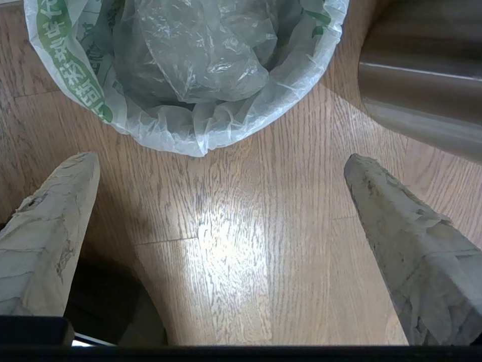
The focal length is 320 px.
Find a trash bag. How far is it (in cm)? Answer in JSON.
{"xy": [188, 119], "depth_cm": 24.6}
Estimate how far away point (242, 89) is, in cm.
24.0
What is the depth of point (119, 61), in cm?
24.5
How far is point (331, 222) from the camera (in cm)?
62.2
